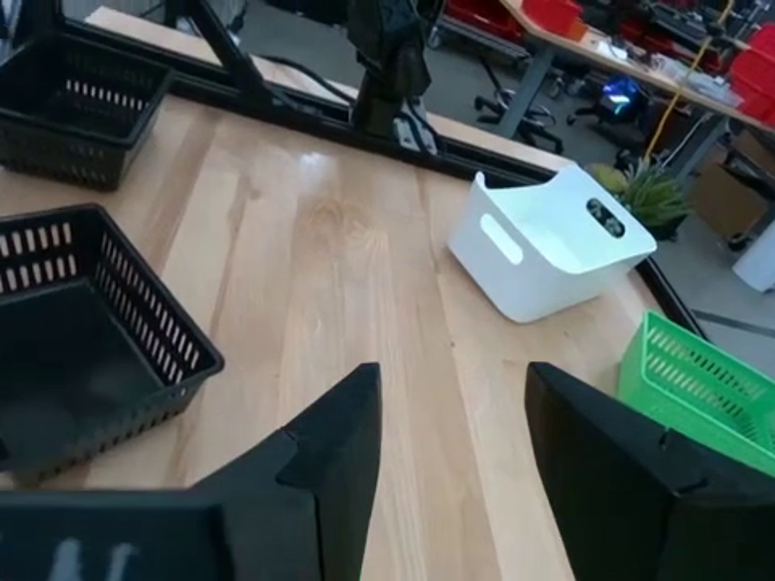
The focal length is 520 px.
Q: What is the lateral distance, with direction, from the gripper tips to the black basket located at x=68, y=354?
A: About 8.3 inches left.
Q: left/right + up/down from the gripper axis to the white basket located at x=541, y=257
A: The gripper should go 4.1 inches right and 2.8 inches down.
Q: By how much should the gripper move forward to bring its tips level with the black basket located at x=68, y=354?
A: About 7.1 inches along the axis.
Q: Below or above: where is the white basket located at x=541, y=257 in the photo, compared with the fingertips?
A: In the photo, the white basket located at x=541, y=257 is above the fingertips.
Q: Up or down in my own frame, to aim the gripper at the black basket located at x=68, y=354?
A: You'd move down.
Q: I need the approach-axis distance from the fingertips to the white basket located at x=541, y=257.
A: 12.8 inches more.
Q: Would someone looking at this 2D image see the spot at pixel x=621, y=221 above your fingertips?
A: Yes.
